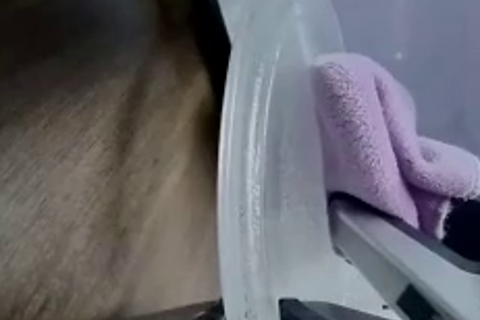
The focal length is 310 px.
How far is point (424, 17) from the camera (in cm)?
35.0
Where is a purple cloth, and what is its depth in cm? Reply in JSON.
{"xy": [406, 175], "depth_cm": 13.7}
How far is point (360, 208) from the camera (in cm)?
15.0
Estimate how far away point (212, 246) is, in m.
0.164
